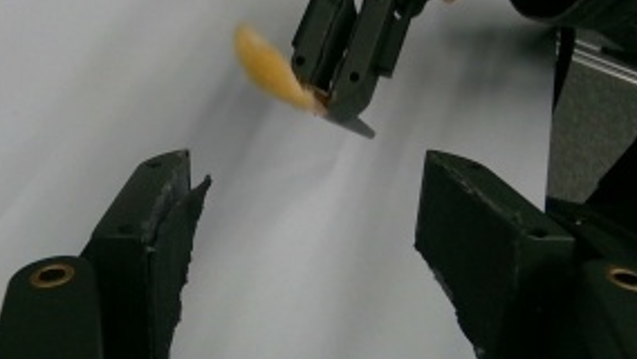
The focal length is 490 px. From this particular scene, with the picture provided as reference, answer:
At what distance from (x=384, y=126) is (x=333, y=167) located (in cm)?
4.5

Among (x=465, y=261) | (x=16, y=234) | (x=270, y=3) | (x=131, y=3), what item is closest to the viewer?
(x=465, y=261)

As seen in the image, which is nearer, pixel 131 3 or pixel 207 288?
pixel 207 288

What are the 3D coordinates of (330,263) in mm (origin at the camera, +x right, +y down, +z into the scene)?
(5, 43, 254)

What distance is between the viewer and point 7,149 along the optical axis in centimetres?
24.2

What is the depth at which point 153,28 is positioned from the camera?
300 millimetres

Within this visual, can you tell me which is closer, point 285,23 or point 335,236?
point 335,236

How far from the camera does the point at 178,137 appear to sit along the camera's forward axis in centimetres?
26.8

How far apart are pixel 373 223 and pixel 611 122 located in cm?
116.2

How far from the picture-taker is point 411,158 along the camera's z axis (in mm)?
295

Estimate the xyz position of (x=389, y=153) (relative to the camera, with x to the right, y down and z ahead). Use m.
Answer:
(0.041, -0.016, 0.293)

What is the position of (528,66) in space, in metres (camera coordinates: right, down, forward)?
(0.145, -0.079, 0.353)

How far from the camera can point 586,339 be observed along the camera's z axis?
0.066 metres

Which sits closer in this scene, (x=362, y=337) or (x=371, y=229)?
(x=362, y=337)

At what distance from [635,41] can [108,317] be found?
0.311 m

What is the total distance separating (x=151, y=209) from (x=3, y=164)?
0.701 feet

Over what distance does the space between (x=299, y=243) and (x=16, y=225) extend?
14.2 cm

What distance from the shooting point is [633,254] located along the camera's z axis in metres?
0.390

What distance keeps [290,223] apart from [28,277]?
0.649 ft

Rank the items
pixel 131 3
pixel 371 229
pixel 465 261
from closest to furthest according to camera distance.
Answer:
pixel 465 261, pixel 371 229, pixel 131 3

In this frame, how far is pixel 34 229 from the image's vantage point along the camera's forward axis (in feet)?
0.745

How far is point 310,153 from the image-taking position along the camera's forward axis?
0.282 m

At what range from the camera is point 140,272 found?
6.9 cm
